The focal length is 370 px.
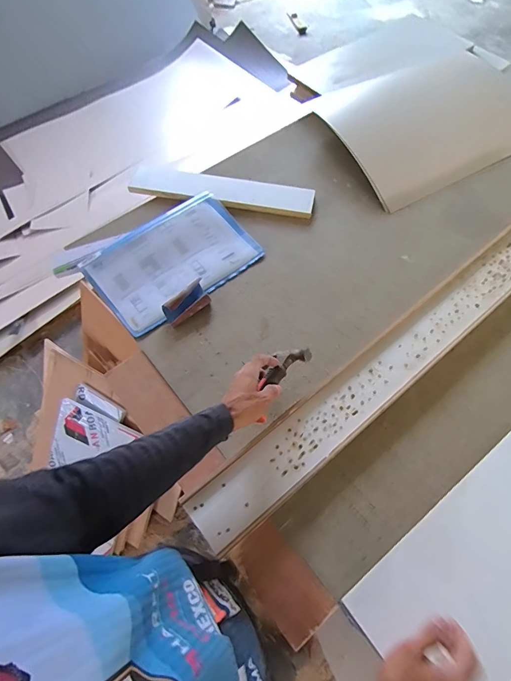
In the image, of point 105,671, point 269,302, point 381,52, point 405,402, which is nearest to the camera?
point 105,671

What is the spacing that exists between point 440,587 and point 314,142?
1007 millimetres

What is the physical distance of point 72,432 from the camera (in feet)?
3.822

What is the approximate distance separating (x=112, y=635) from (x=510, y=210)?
1.065m

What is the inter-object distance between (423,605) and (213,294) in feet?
2.174

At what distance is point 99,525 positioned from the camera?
40.1cm

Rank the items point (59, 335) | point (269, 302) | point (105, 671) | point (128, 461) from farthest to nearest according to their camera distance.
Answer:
1. point (59, 335)
2. point (269, 302)
3. point (128, 461)
4. point (105, 671)

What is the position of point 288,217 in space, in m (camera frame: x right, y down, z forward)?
(0.080, -0.296, 0.897)

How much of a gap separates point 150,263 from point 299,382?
0.420 m

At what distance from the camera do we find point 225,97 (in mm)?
2232

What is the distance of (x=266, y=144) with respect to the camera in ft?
3.225

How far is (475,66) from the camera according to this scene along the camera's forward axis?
1053 millimetres

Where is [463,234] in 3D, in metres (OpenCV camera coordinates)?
(0.485, -0.246, 0.857)

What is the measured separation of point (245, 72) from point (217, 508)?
2.430 metres

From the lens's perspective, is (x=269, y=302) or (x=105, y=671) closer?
(x=105, y=671)

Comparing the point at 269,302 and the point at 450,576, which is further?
the point at 269,302

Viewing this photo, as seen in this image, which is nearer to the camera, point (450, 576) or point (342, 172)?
point (450, 576)

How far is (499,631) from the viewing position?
492 mm

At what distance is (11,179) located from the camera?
180.0 centimetres

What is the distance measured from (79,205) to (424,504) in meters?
1.879

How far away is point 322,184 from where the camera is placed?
3.023 feet

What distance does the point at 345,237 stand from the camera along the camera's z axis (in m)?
0.856

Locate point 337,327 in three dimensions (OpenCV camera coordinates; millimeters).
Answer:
(175, -27, 775)
